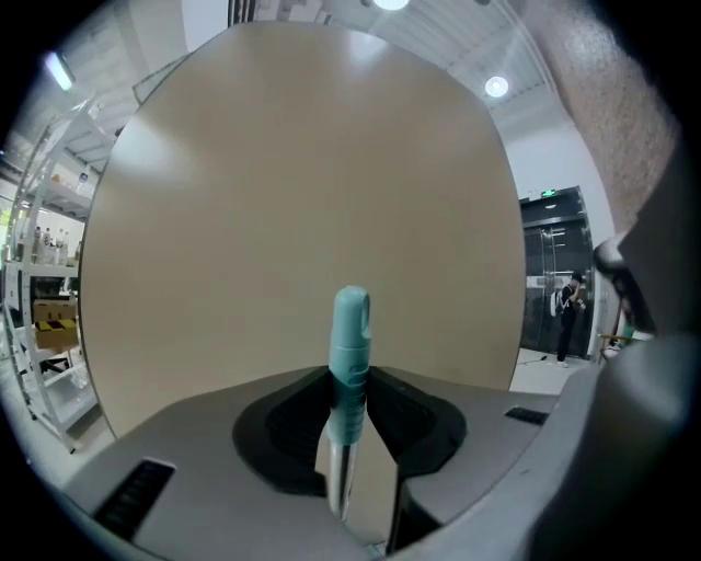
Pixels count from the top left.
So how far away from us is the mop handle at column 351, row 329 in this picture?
~3.4 inches
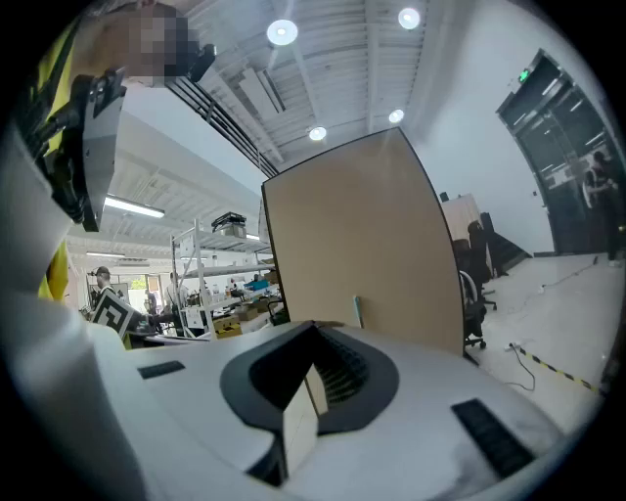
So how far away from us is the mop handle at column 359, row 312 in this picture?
~25.1 inches
